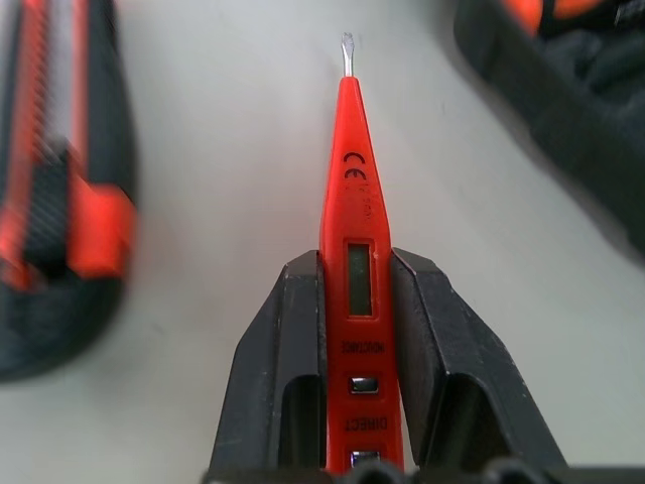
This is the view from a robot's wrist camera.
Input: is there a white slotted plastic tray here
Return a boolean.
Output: False
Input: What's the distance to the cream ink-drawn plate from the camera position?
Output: No cream ink-drawn plate in view
